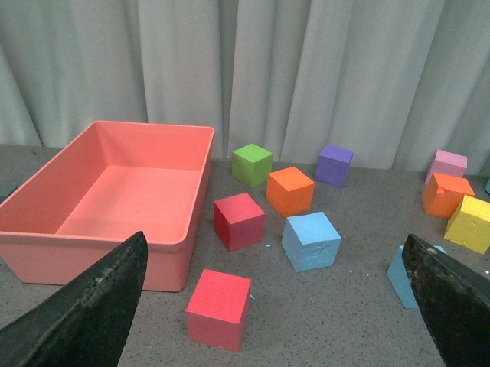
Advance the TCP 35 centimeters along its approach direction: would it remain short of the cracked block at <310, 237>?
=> no
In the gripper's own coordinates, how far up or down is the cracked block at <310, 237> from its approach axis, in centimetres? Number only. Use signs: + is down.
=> 20.9
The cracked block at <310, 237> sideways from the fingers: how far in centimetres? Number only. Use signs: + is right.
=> 8.3
